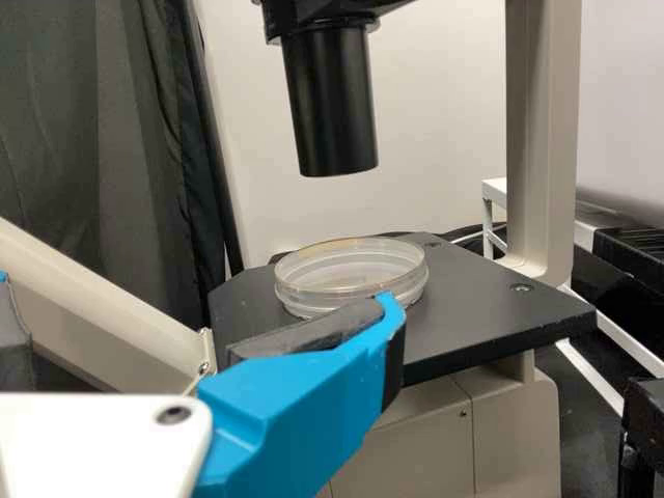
Depth estimate for the round dish at 353,271, please. Answer in centimetres. 28.5 cm
Find the distance between the spot at 381,232 and the camera. Answer in centimetres. 93.2 cm
I'm checking: the spot at 491,250 further than 100 cm from the camera? Answer yes or no. no
Depth estimate for the spot at 470,107, please. Answer in centimetres. 87.1 cm
